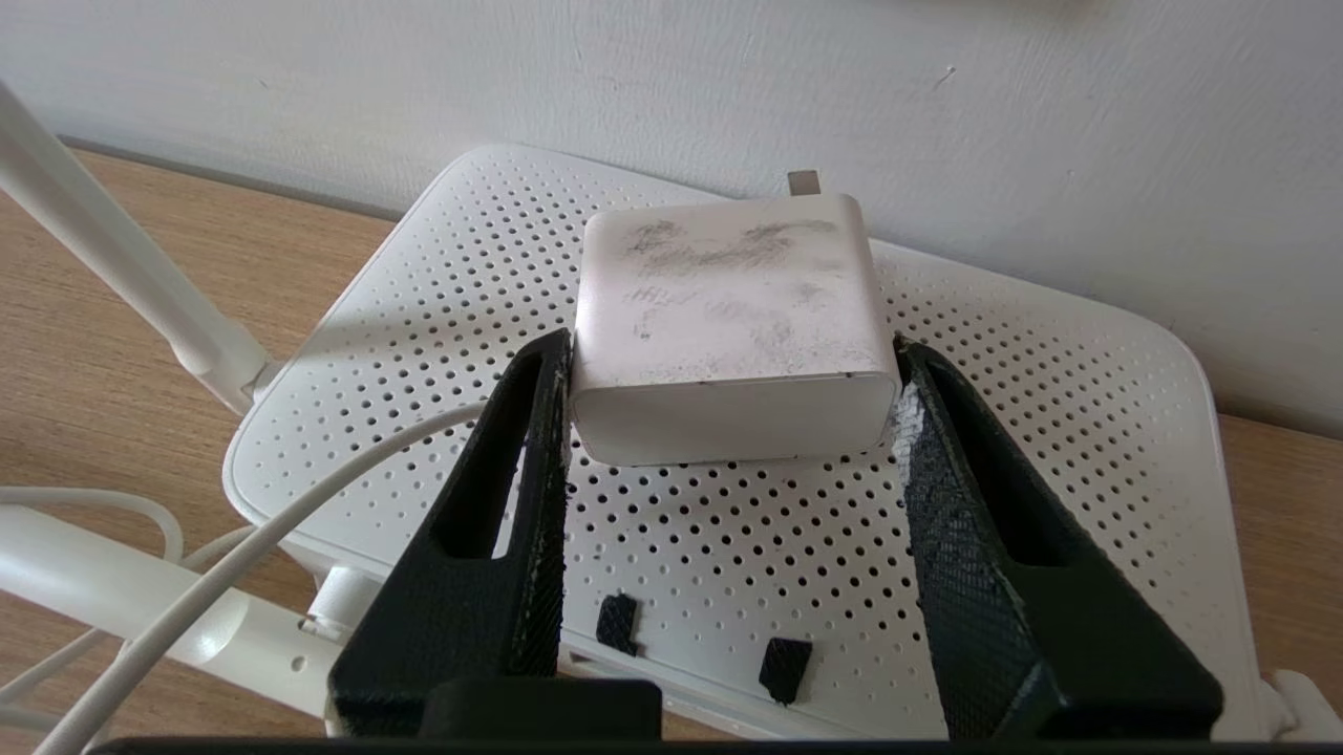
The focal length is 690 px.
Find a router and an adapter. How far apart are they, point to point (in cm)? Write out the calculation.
Router: pixel (734, 546), depth ≈ 13.5 cm
Adapter: pixel (734, 316), depth ≈ 13.0 cm
Offset across the image ≈ 4.5 cm
Depth offset = 13.5 - 13.0 = 0.5 cm
Distance = √(offset across the image² + depth offset²) = √(4.5² + 0.5²) = 4.5 cm
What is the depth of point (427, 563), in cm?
8.6
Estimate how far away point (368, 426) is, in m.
0.144
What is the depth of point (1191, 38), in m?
0.129
